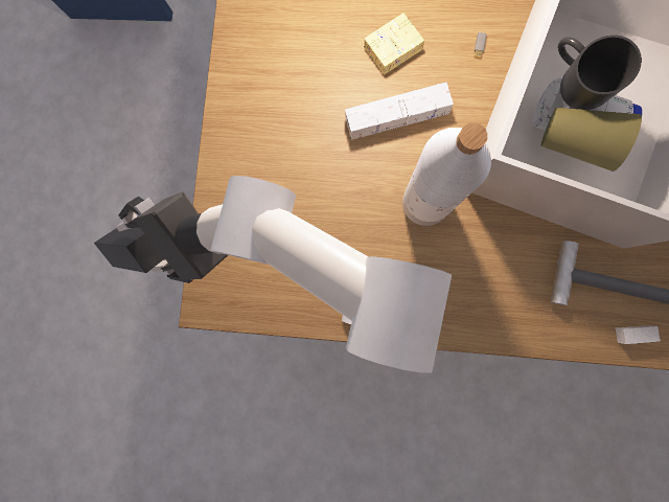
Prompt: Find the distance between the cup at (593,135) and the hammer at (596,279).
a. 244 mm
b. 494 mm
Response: a

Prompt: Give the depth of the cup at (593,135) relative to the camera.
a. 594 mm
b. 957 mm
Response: a

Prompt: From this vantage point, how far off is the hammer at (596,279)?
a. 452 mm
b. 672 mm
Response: b

